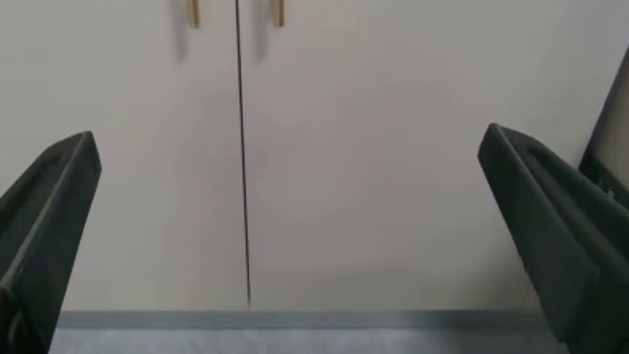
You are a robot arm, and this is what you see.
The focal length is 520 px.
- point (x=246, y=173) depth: 59.6 centimetres
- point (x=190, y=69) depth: 51.1 centimetres
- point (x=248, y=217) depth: 63.7 centimetres
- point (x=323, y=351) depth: 80.6 centimetres
